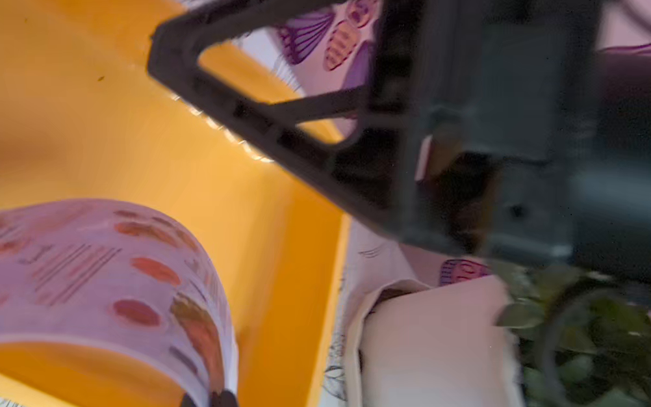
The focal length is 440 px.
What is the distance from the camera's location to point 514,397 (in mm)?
287

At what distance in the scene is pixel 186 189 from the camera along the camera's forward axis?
33.4 cm

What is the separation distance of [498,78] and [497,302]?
238mm

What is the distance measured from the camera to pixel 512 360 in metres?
0.293

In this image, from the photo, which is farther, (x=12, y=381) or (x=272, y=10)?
(x=12, y=381)

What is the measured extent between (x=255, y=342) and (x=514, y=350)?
0.162m

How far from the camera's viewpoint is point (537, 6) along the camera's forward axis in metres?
0.102

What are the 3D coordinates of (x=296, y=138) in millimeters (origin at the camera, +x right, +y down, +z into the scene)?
(-7, -14, 102)

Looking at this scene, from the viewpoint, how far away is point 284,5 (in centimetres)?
10.5

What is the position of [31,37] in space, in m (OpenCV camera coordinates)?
(-0.217, -0.116, 0.277)

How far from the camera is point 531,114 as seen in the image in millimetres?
100

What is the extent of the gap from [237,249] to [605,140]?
0.893ft

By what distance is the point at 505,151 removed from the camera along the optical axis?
99 millimetres

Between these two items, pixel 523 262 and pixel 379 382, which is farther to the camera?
pixel 379 382

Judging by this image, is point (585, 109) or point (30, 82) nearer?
point (585, 109)

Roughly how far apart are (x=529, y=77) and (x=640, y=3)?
0.310 m

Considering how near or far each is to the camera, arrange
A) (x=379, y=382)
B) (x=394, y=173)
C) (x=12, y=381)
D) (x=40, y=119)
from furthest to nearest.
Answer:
(x=379, y=382) → (x=40, y=119) → (x=12, y=381) → (x=394, y=173)

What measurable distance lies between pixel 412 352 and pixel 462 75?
299 millimetres

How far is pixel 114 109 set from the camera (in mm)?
308

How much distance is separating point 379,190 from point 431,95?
19 millimetres

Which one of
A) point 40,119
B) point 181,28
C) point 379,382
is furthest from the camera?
point 379,382

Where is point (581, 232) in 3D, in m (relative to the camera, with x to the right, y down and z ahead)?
(0.059, 0.006, 0.126)

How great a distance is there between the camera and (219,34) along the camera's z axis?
11.1cm
